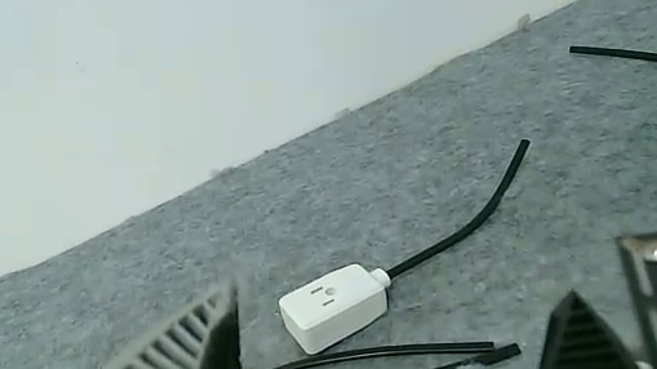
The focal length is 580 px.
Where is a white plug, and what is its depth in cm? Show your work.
Location: (331, 309)
Endpoints: (288, 330), (389, 279)
Apparent span = √((389 - 288)² + (330 - 279)²) = 113 px
Actual span ≈ 5.9 cm
Distance from the camera = focal length × actual span / apparent span = 580 × 5.9 / 113 = 30.3 cm
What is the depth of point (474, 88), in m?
0.49
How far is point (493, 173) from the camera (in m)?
0.38
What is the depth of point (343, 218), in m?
0.39
